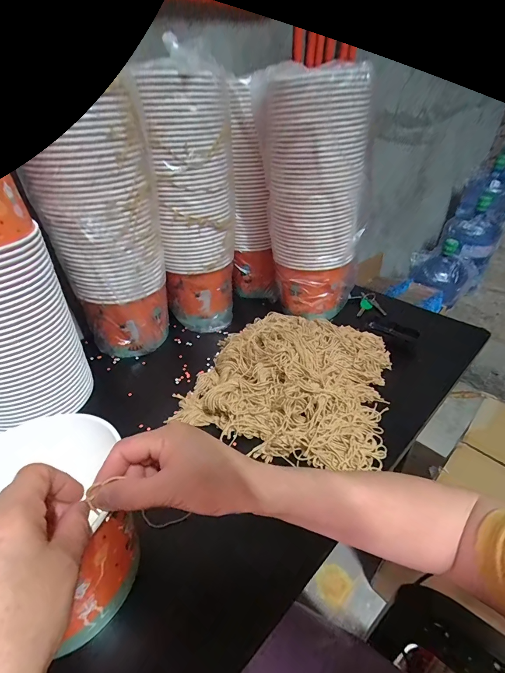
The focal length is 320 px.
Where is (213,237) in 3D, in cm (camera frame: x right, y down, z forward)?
(-7.6, -19.1, 62.3)

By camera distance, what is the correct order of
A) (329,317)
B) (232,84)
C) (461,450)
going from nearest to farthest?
(232,84) < (329,317) < (461,450)

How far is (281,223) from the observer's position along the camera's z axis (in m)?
0.65

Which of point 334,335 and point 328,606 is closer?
point 334,335

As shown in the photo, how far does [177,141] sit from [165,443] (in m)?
0.48

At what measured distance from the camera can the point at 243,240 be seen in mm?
736

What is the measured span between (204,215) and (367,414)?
44.1 cm

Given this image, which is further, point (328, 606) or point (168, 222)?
point (328, 606)

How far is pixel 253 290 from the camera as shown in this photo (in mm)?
803

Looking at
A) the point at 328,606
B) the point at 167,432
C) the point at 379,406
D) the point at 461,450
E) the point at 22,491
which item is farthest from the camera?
the point at 328,606

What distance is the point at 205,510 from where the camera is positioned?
0.23 meters

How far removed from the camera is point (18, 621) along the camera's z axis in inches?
5.72

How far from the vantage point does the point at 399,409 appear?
708 mm

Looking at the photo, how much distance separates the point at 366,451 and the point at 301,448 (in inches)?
3.28

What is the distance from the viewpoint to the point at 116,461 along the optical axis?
24.6cm

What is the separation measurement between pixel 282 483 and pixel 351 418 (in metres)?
0.24

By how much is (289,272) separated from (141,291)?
0.29 m

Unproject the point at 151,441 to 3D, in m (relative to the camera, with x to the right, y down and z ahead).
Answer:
(-0.078, 0.081, 0.248)

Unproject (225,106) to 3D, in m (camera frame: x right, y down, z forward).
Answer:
(-0.044, -0.368, 0.516)

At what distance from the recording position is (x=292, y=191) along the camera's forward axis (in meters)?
0.64

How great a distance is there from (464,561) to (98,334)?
0.61 meters

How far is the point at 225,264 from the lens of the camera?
25.84 inches
